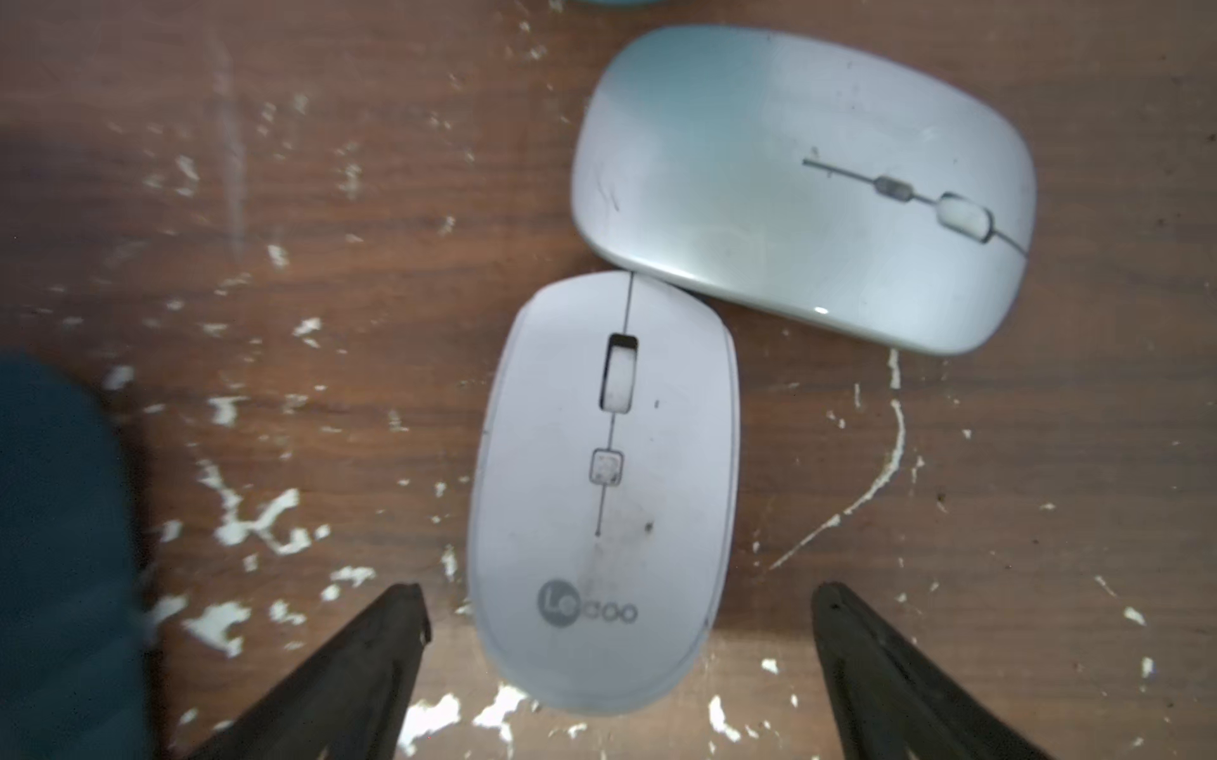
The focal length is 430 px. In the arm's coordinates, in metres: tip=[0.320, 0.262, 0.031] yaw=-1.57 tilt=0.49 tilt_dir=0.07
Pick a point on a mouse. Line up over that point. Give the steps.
Mouse: at (602, 518)
Spot straight below the gripper: (612, 614)
Gap right in the image ≈ -0.002 m
Gap up in the image ≈ 0.022 m
Image right, in the arm's axes = (cos(yaw), sin(yaw)) = (cos(-1.57), sin(-1.57)) = (0.001, -1.000)
Image up, in the arm's axes = (-sin(yaw), cos(yaw)) = (1.000, 0.001)
Move = gap right × image right + gap up × image up = -0.002 × (0.001, -1.000) + 0.022 × (1.000, 0.001) = (0.022, 0.002) m
Target = tip + move = (0.320, 0.262) + (0.022, 0.002) = (0.342, 0.264) m
Distance to move = √(0.022² + 0.002²) = 0.022 m
Lined up before moving (within 0.02 m)? 0.022 ≥ 0.02, so no
